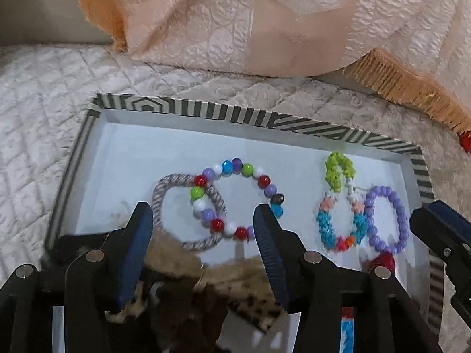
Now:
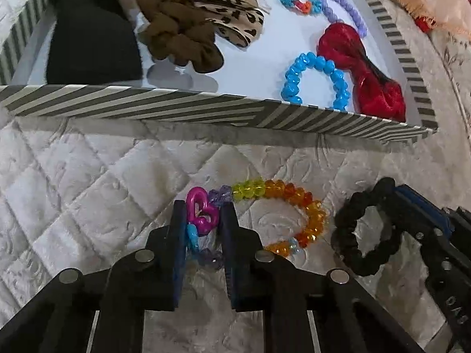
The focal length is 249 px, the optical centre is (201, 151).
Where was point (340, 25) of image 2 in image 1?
[377, 267]
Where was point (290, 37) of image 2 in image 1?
hidden
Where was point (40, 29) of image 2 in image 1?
hidden
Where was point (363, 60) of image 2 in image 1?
hidden
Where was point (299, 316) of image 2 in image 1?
on the gripper
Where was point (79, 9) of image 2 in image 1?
hidden
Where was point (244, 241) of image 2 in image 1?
on the gripper
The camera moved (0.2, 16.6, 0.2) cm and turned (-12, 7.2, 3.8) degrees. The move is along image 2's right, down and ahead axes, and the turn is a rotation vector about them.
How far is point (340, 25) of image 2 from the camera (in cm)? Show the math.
Same point in image 1: (377, 267)
Lens distortion: too large to triangulate
Depth: about 17.9 cm
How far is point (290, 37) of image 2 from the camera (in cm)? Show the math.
Same point in image 1: hidden, so can't triangulate
Depth: about 17.9 cm
